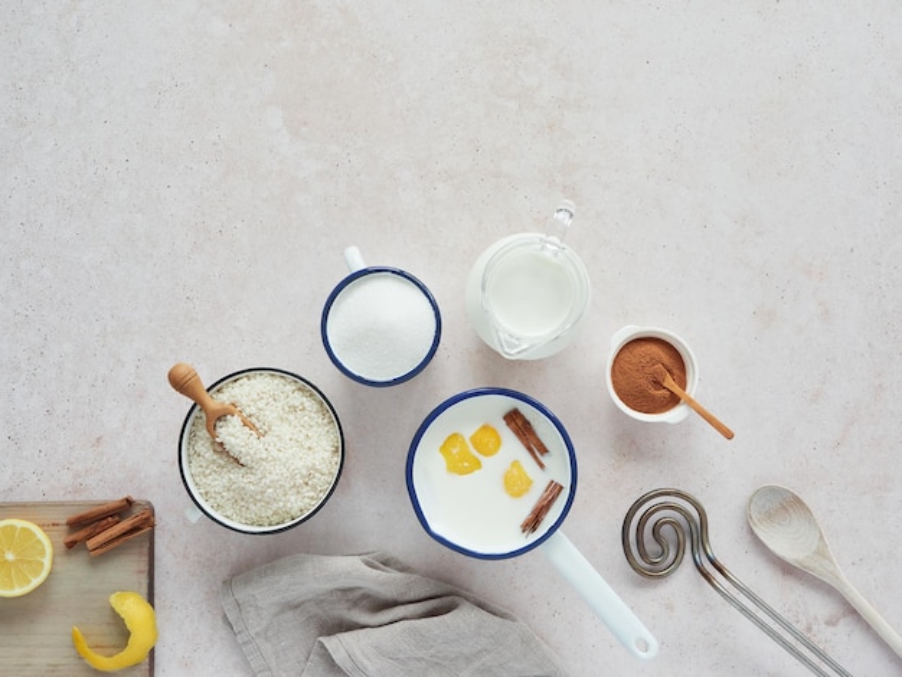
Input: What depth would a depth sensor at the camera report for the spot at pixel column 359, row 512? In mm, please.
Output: Roughly 1179mm from the viewpoint.
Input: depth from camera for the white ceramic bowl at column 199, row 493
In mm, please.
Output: 1104mm.
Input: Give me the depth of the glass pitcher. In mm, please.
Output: The camera is 1093mm from the glass pitcher.
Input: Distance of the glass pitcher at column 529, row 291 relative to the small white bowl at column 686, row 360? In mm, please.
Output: Somewhere around 162mm.
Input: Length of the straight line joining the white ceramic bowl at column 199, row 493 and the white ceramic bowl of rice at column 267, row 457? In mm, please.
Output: Somewhere around 73mm.
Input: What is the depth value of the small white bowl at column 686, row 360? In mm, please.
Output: I'd say 1139mm.
